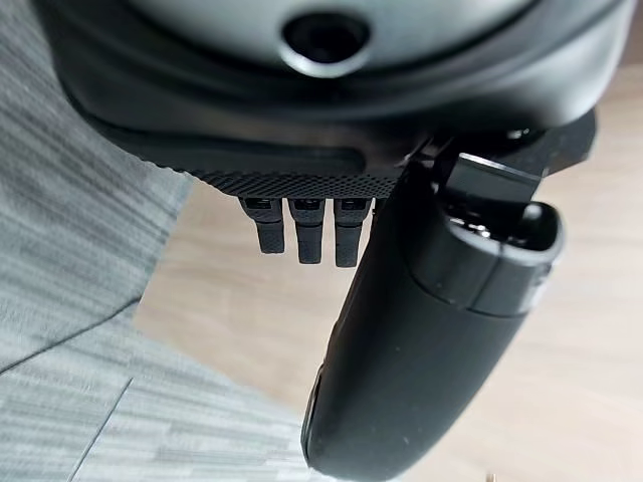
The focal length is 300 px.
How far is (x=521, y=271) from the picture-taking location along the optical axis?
0.165 ft

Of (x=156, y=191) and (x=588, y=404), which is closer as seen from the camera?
(x=588, y=404)

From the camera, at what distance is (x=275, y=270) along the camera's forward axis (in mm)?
396

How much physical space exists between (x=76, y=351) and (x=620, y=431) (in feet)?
2.62

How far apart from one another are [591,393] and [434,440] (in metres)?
0.22

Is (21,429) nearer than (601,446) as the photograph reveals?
No

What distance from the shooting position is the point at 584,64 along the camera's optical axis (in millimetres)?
41

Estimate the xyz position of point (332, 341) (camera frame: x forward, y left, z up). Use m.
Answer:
(0.073, 0.001, -0.021)

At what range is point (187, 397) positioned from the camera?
80.9 cm

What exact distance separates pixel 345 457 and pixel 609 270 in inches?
9.83

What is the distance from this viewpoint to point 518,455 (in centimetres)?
21.9

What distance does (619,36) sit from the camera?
3.8 cm

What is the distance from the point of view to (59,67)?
48mm

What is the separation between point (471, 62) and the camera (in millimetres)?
42

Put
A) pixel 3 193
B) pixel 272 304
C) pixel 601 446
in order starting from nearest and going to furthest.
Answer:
pixel 601 446
pixel 272 304
pixel 3 193

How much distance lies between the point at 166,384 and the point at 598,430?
0.84 m

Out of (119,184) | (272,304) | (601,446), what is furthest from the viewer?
(119,184)

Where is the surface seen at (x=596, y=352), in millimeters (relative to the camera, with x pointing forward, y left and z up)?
(214, -183, -70)

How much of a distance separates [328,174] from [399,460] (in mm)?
70

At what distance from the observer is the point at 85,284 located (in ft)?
1.92

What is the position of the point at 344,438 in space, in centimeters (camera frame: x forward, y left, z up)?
(7.3, -0.2, -4.4)

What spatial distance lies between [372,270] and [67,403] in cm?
80.5
